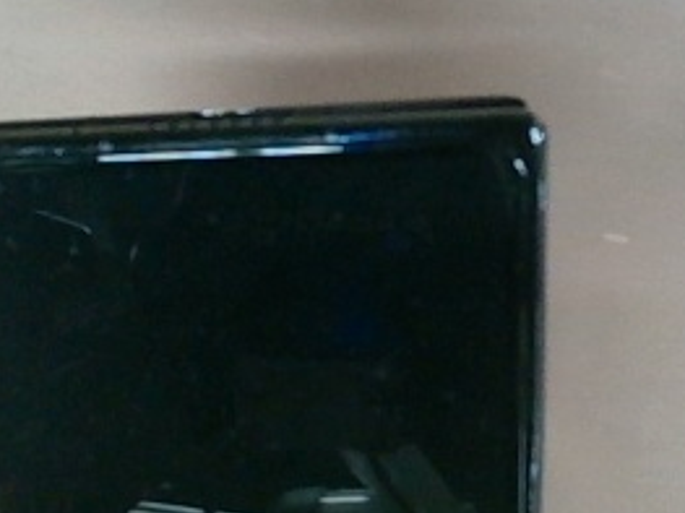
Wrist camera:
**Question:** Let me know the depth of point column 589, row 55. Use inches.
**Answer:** 8.3 inches

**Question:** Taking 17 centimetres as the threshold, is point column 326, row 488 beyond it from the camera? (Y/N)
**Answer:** N

